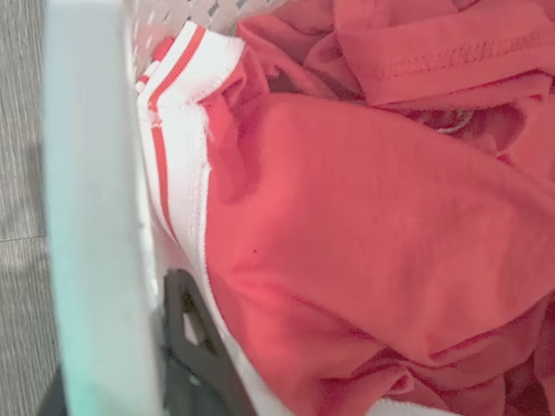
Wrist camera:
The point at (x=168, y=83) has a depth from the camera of 15.4 centimeters.
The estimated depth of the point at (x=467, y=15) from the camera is 16.9 centimeters.
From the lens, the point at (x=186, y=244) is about 14.8 centimeters away.
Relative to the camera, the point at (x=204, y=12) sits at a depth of 16.1 centimeters.
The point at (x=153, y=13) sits 14.6 centimeters from the camera.
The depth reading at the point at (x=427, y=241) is 17.2 centimeters.
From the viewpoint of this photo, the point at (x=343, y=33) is 16.7 centimeters away.
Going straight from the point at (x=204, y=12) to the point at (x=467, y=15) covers 8.2 centimeters.
